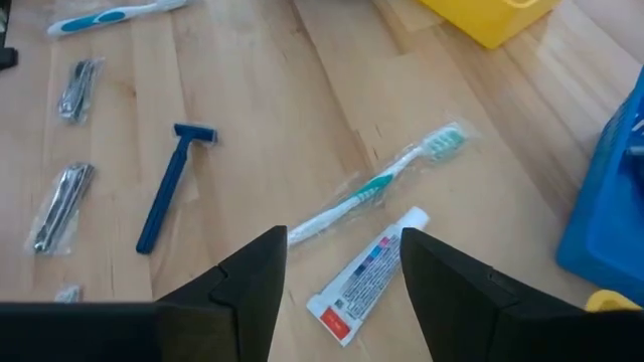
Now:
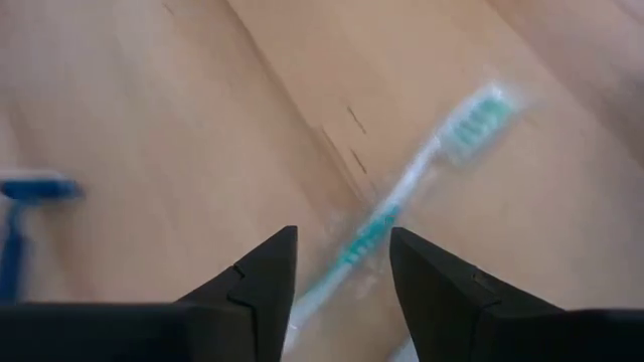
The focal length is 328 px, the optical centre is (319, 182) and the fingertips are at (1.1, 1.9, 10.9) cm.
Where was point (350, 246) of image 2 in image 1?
[360, 189]
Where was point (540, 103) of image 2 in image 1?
[484, 140]
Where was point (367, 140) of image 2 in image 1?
[381, 140]
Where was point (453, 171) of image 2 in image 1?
[426, 165]
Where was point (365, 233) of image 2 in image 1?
[370, 185]
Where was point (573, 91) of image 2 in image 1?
[503, 136]
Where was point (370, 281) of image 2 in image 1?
[367, 210]
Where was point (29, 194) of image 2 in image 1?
[190, 133]
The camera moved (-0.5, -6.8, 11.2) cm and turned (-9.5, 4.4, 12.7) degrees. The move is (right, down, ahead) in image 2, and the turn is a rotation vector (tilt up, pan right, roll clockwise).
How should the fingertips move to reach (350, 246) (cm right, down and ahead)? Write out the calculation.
Same point in image 1: (360, 189)
Lens distortion: small
Corrected for the turn = (360, 189) rotated by (9.5, -4.4, -12.7) degrees = (330, 128)
Shift in y = 128 - 246 = -118 px
Pixels from centre = 128 - 182 = -54 px
Depth = (focal length * move down - pixels from centre * move ahead) / shift = (328 * (-6.8) - (-54) * 11.2) / (-118) = (-2230.4 - (-604.8)) / (-118) = -1625.6 / (-118) = 13.8 cm
Right of the camera = (x - centre x) * depth / focal length = (350 - 319) * 13.8 / 328 = 1.3 cm
Down from the camera = (y - centre y) * depth / focal length = (246 - 182) * 13.8 / 328 = 2.7 cm
Offset = (right, down, depth) - fingertips = (1.3, 2.7, 13.8) - (1.1, 1.9, 10.9) = (0.2, 0.8, 2.9) cm
Between the fingers? no
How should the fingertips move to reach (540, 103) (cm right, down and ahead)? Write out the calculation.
Same point in image 1: (484, 140)
Lens distortion: small
Corrected for the turn = (484, 140) rotated by (9.5, -4.4, -12.7) degrees = (441, 52)
Shift in x = 441 - 540 = -99 px
Pixels from centre = 441 - 319 = 122 px
Depth = (focal length * move right - pixels from centre * move ahead) / shift = (328 * (-0.5) - 122 * 11.2) / (-99) = (-164 - 1366.4) / (-99) = -1530.4 / (-99) = 15.5 cm
Right of the camera: about 10.6 cm
Down from the camera: about -3.8 cm
Offset = (right, down, depth) - fingertips = (10.6, -3.8, 15.5) - (1.1, 1.9, 10.9) = (9.5, -5.7, 4.6) cm
Between the fingers? no
